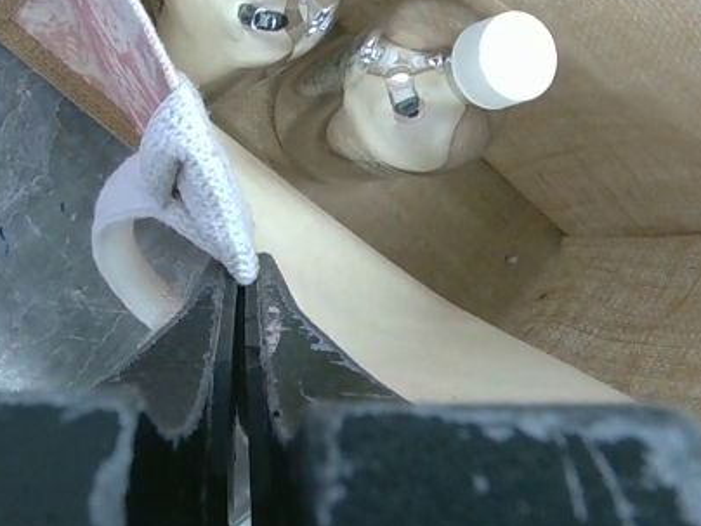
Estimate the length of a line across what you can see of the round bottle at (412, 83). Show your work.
Real span ~ 6.8 cm
Opposite edges: (380, 21), (456, 165)
Span in the image = sqrt((456 - 380)**2 + (165 - 21)**2) = 163 px
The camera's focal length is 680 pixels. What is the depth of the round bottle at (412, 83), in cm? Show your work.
Depth = focal length * real span / span in the image = 680 * 6.8 / 163 = 28.4 cm
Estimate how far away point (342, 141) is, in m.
0.310
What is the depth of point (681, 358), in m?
0.297
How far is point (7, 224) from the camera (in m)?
0.337
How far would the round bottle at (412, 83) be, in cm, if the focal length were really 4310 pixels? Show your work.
Depth = focal length * real span / span in the image = 4310 * 6.8 / 163 = 179.8 cm
